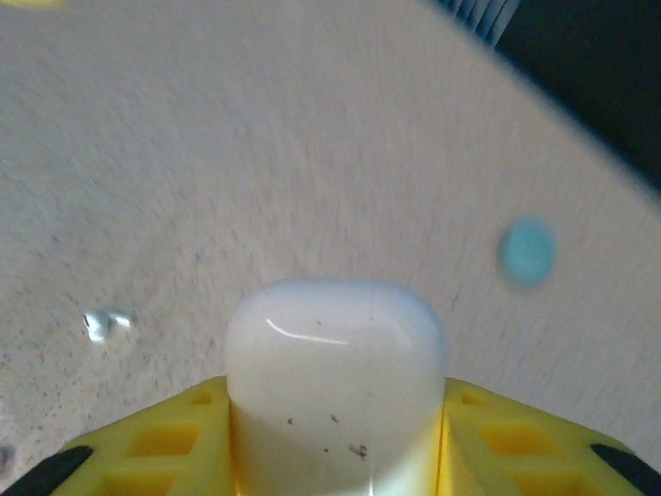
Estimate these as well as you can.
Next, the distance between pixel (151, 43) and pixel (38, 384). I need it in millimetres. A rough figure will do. About 354 millimeters apart.
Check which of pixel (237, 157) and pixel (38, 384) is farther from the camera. Pixel (237, 157) is further away.
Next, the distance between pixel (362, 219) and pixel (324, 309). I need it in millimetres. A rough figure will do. I'd say 297 millimeters.
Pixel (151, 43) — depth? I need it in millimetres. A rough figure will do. It's roughly 433 millimeters from the lens.
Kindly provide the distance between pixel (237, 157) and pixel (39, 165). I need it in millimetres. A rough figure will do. Around 170 millimeters, point to point.
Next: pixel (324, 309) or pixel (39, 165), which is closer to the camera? That would be pixel (324, 309).
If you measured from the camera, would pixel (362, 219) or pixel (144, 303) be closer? Pixel (144, 303) sits closer.
